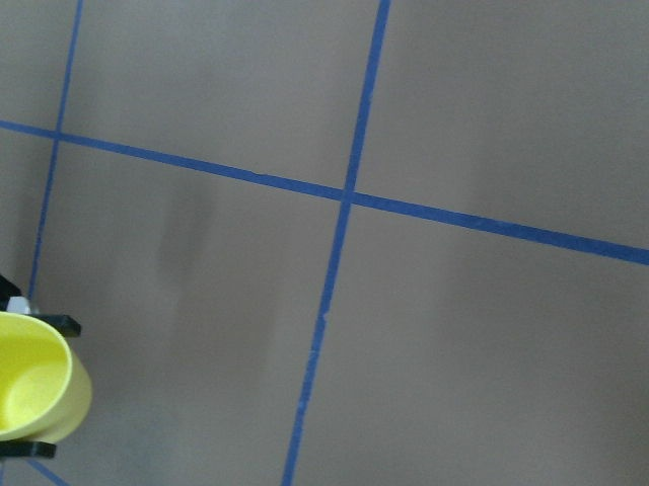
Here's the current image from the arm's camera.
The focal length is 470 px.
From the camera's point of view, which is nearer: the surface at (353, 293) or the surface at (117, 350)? the surface at (353, 293)
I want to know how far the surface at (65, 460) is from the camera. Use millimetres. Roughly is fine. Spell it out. five hundred forty-one millimetres
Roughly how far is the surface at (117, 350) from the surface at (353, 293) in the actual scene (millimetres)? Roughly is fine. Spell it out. two hundred eighty-eight millimetres
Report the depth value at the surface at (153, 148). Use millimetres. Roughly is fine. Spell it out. four hundred ninety-five millimetres
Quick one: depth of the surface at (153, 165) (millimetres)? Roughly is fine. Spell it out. four hundred ninety-four millimetres
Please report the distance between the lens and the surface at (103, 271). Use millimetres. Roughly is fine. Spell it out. five hundred twenty-three millimetres
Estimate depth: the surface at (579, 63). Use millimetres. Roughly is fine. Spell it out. three hundred nineteen millimetres
